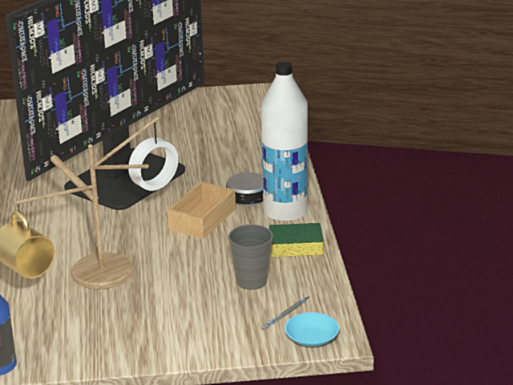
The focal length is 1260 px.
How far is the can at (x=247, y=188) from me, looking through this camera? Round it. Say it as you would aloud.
Two hundred fifty-two centimetres.

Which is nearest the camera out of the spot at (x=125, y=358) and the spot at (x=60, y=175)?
The spot at (x=125, y=358).

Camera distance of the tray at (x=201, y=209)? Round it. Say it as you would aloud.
Two hundred fifty-one centimetres.

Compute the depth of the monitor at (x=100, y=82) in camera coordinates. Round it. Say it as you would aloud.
Two hundred forty-seven centimetres.

